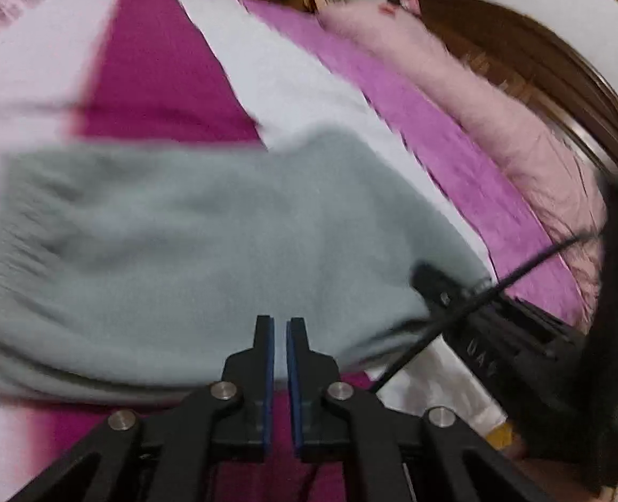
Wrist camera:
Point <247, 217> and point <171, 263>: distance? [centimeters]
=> 6.1 cm
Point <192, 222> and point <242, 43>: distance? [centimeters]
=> 53.3 cm
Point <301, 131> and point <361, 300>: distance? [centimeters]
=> 24.4 cm
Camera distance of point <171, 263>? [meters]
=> 0.162 m
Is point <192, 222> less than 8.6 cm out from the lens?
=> No
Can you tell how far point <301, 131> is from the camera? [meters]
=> 0.367 m
